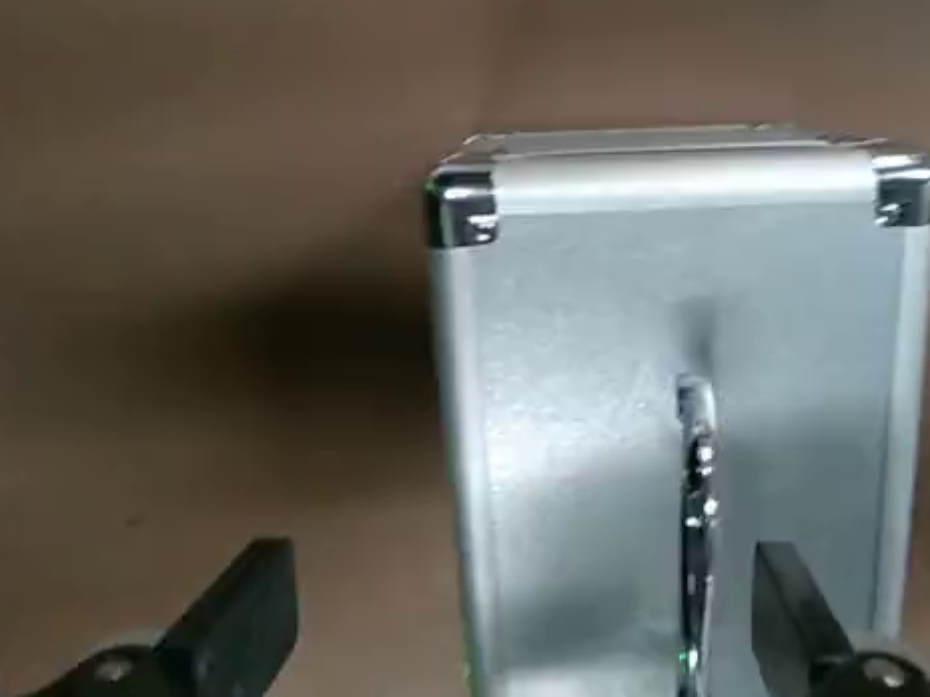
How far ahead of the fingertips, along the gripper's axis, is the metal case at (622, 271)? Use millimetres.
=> 87 mm
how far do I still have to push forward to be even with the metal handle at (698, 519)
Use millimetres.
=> 79 mm
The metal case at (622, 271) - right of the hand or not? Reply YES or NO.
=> YES
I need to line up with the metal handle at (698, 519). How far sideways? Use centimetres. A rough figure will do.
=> Right by 5 cm
